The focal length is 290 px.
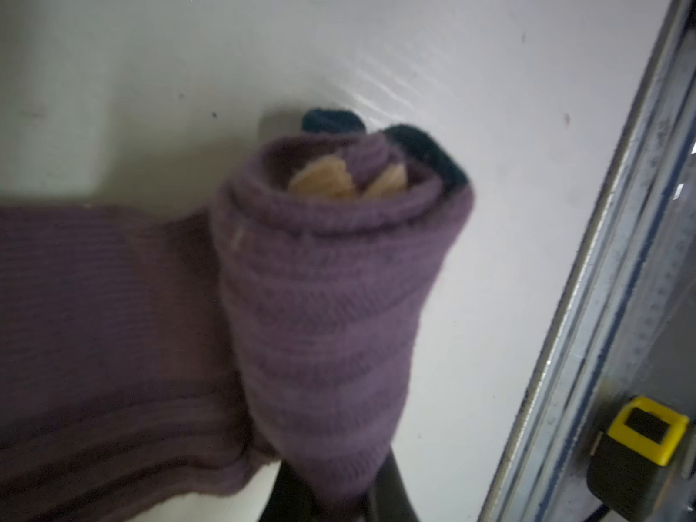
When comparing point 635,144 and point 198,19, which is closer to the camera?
point 198,19

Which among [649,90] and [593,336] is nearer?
[649,90]

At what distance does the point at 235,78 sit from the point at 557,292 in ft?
0.602

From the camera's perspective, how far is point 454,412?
14.7cm

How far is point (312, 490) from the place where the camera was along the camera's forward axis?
6.0cm

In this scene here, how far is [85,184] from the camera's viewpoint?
0.206 feet

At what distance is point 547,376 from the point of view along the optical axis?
0.181 meters

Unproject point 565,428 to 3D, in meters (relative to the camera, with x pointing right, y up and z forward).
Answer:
(0.150, -0.108, 0.206)

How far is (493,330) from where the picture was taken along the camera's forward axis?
0.476 feet

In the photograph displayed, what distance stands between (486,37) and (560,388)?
19.5 centimetres

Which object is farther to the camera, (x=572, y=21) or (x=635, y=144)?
(x=635, y=144)

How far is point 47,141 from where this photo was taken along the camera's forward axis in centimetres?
5.8

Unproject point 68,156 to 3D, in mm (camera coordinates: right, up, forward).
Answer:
(-60, 21, 60)

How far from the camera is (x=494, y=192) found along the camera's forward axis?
12.1 cm

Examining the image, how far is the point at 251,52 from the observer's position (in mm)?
71

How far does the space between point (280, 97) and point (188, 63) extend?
0.022m

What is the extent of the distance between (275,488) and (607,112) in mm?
201

